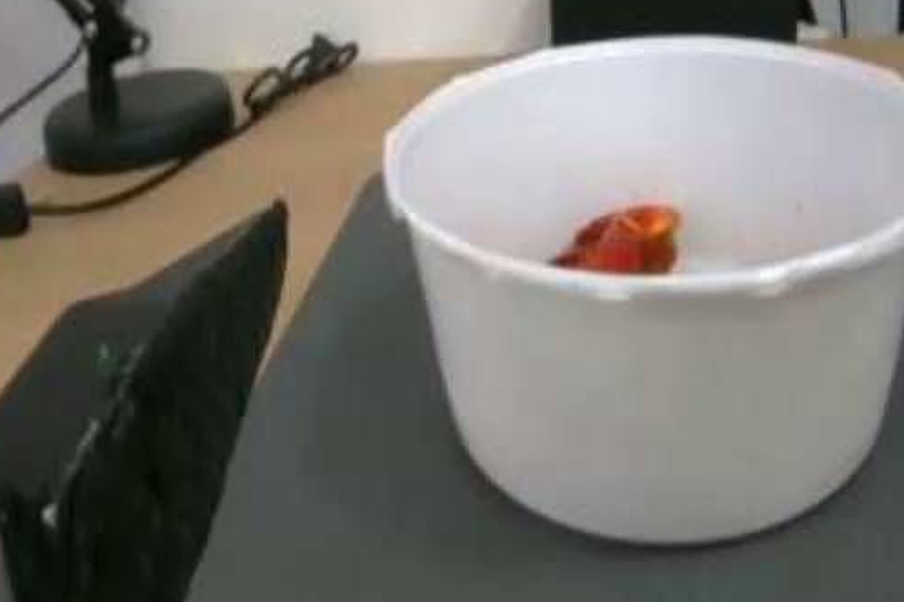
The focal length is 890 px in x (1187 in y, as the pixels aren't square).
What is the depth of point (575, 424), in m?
0.295
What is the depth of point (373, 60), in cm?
86.5
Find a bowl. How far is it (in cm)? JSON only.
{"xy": [675, 284], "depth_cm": 25.8}
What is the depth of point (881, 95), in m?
0.387
